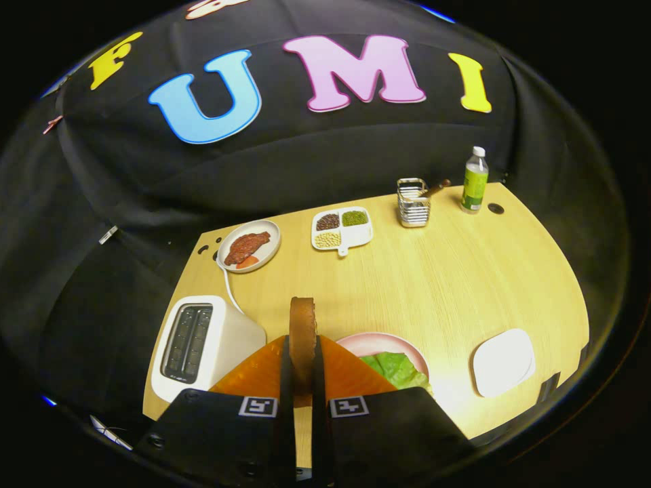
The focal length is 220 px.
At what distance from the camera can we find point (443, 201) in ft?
1.924

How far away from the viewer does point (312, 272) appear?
510mm

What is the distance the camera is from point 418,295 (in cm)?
40.1

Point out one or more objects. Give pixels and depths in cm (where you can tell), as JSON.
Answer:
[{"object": "white square tray", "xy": [502, 363]}, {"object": "white toaster", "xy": [202, 346], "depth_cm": 22.8}, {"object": "white divided dish", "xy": [342, 229], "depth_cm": 57.5}, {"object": "wire holder", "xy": [413, 202]}, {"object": "wooden table", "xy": [443, 278], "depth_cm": 41.3}, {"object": "pink plate", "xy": [371, 341], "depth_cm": 33.7}]

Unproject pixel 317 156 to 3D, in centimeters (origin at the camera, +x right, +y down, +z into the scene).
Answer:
(-2.0, -29.0, 59.9)

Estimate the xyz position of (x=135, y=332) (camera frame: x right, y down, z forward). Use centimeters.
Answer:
(-76.2, 40.8, 58.1)

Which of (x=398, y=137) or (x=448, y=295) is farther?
(x=398, y=137)

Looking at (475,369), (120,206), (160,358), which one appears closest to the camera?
(160,358)

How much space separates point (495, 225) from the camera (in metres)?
0.468

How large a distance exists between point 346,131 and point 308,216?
0.319m

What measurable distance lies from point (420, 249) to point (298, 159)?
0.433 metres

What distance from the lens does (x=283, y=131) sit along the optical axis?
1.730 feet

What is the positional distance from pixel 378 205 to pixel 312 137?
29.4 cm

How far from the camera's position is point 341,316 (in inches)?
15.99

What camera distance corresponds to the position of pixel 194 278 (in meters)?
0.590

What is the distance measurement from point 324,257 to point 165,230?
2.335 feet

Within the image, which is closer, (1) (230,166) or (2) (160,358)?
(2) (160,358)

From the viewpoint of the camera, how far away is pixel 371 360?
29.7 centimetres
